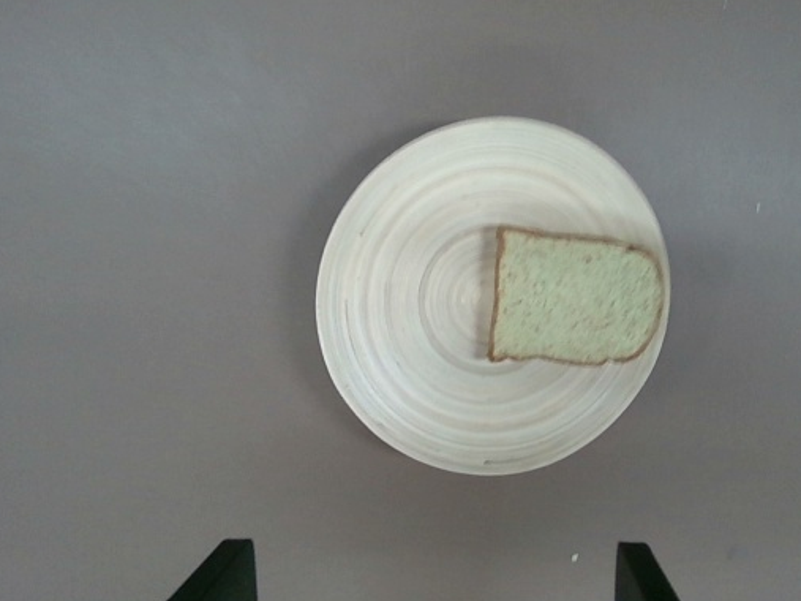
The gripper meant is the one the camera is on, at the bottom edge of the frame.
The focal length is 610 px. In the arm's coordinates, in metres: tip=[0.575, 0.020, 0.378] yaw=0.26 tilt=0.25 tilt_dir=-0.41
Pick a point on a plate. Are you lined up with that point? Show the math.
Plate: at (408, 325)
Going straight down, the gripper lands at: (375, 320)
Error right in the image: about 0.027 m
Error up in the image: about -0.006 m
Image right, in the arm's axes = (cos(yaw), sin(yaw)) = (cos(0.26), sin(0.26)) = (0.966, 0.257)
Image up, in the arm's axes = (-sin(yaw), cos(yaw)) = (-0.257, 0.966)
Move = error right * image right + error up * image up = 0.027 * (0.966, 0.257) + (-0.006) * (-0.257, 0.966) = (0.028, 0.001) m
Target = tip + move = (0.575, 0.020) + (0.028, 0.001) = (0.603, 0.021) m
Length of the move = sqrt(0.028^2 + 0.001^2) = 0.028 m
Lined up (within 0.02 m)? 0.028 >= 0.02, so no
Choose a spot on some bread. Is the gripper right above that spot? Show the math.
Bread: at (572, 298)
Going straight down, the gripper lands at: (375, 320)
Error right in the image: about 0.164 m
Error up in the image: about 0.013 m
Image right, in the arm's axes = (cos(yaw), sin(yaw)) = (cos(0.26), sin(0.26)) = (0.966, 0.257)
Image up, in the arm's axes = (-sin(yaw), cos(yaw)) = (-0.257, 0.966)
Move = error right * image right + error up * image up = 0.164 * (0.966, 0.257) + 0.013 * (-0.257, 0.966) = (0.155, 0.055) m
Target = tip + move = (0.575, 0.020) + (0.155, 0.055) = (0.730, 0.075) m
Length of the move = sqrt(0.155^2 + 0.055^2) = 0.164 m
Lined up (within 0.02 m)? 0.164 >= 0.02, so no
